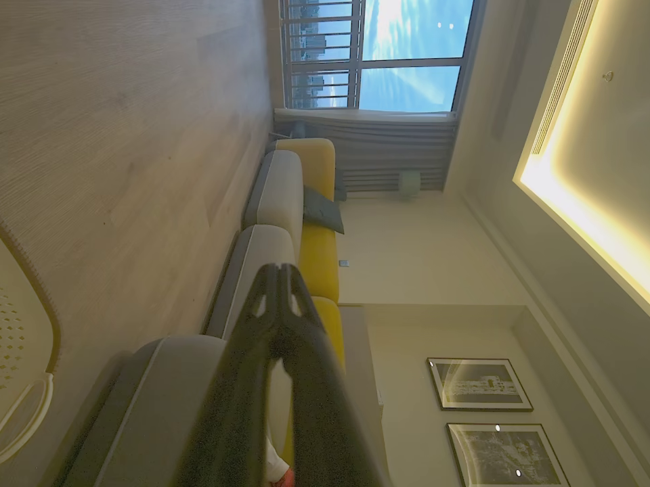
pixel [502, 128] distance to camera (cm) ... 377
estimated depth of pixel [518, 253] (cm) ... 342
pixel [550, 149] distance from lens (cm) ... 337
pixel [345, 133] z distance from camera (cm) ... 377
measured depth of pixel [89, 199] (cm) ... 66
nearest pick (pixel [199, 158], pixel [354, 160]) ... pixel [199, 158]
